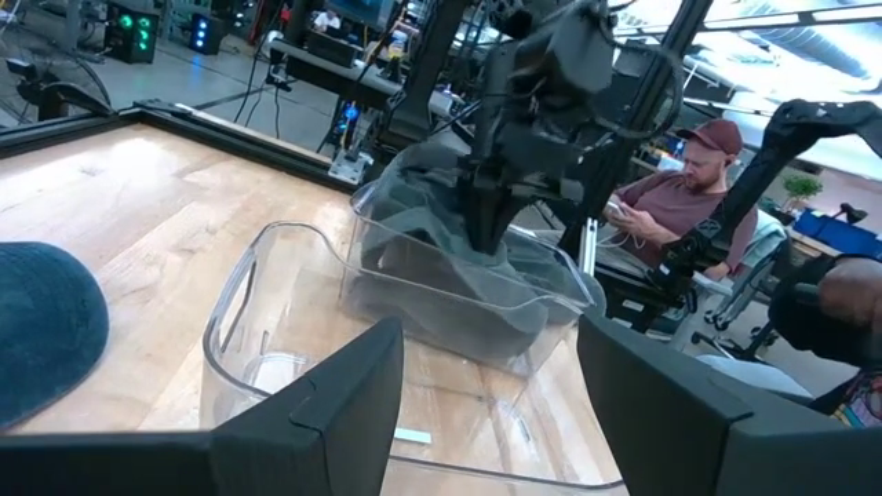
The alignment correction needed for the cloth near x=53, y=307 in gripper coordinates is 242 millimetres to the left and 64 millimetres down.
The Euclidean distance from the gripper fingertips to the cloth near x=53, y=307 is 285 millimetres.
